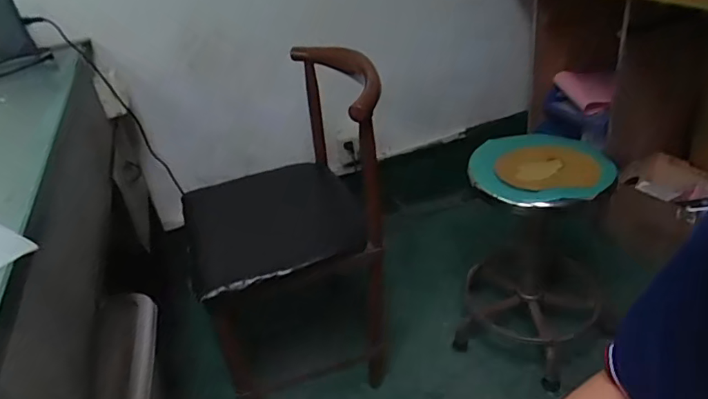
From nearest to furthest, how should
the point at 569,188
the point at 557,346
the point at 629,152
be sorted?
the point at 569,188
the point at 557,346
the point at 629,152

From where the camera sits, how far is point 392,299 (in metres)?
1.226

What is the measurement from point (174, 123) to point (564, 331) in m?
1.006

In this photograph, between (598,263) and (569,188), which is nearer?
(569,188)

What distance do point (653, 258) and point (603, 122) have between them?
1.214 ft

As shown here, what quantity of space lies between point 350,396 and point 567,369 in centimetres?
44.9

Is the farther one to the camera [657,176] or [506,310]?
[657,176]

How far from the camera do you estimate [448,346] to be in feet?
3.867

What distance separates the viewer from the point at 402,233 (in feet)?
4.668

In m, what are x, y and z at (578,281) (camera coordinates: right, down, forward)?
(0.554, 0.202, 1.263)

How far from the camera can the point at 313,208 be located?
4.094 ft

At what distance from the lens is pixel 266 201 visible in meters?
1.199

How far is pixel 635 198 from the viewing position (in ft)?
4.041

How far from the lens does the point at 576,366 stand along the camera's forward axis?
1.050m

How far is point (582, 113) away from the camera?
1.385 metres

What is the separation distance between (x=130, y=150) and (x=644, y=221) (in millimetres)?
1196

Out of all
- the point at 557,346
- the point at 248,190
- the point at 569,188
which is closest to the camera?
the point at 569,188

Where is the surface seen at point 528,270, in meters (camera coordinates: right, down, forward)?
(0.432, 0.177, 1.264)

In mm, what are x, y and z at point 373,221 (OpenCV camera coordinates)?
(51, 57, 1338)

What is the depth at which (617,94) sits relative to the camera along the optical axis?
1.149 metres

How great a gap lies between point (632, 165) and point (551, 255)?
1.288ft

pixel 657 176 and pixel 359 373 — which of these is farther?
pixel 657 176

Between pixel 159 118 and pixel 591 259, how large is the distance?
43.75 inches
